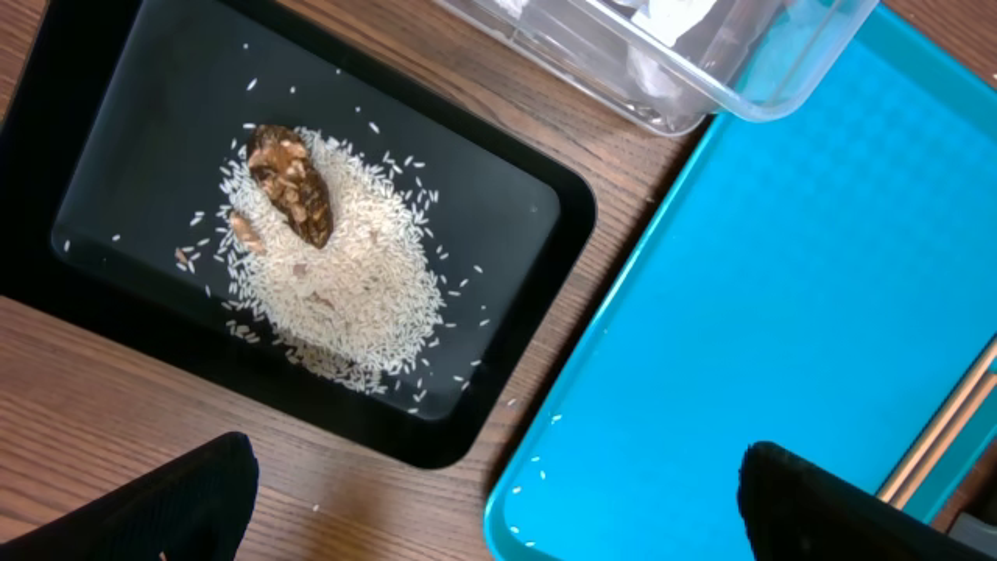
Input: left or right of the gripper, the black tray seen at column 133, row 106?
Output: I'm going with left.
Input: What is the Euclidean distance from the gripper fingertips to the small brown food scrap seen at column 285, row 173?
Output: That's about 216 millimeters.
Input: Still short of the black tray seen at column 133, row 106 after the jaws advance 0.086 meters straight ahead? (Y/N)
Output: Y
